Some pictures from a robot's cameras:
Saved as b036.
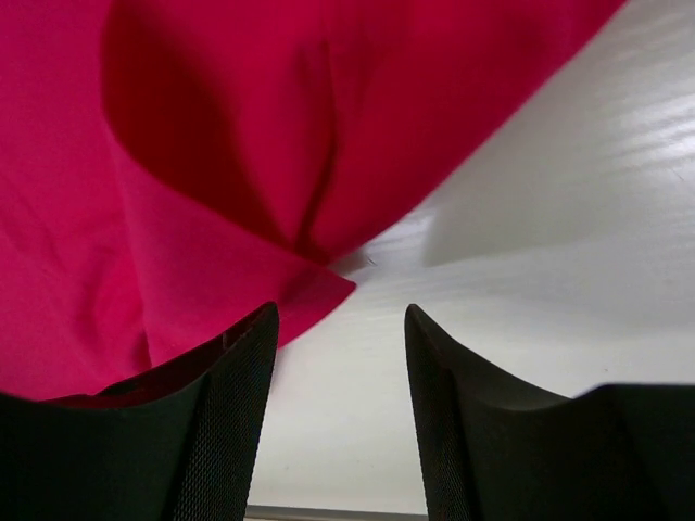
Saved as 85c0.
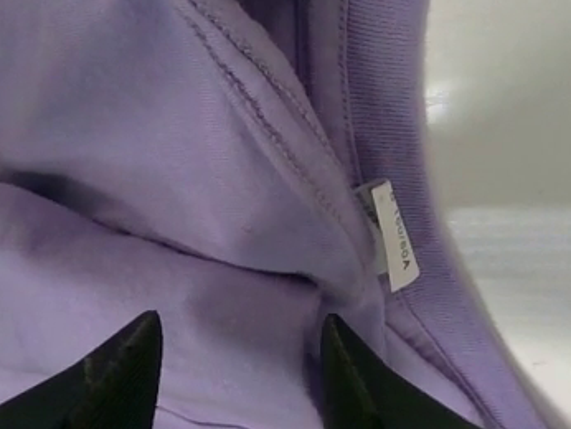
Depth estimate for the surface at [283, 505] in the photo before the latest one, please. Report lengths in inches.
approx. 12.5 inches
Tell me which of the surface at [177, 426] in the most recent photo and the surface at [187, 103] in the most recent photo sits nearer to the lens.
the surface at [187, 103] in the most recent photo
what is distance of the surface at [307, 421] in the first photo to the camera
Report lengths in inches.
approx. 9.5 inches
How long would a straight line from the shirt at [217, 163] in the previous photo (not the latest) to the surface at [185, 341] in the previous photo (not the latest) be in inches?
approx. 3.3 inches
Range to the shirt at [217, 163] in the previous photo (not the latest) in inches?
approx. 5.7 inches
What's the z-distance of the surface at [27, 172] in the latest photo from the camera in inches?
approx. 7.6 inches
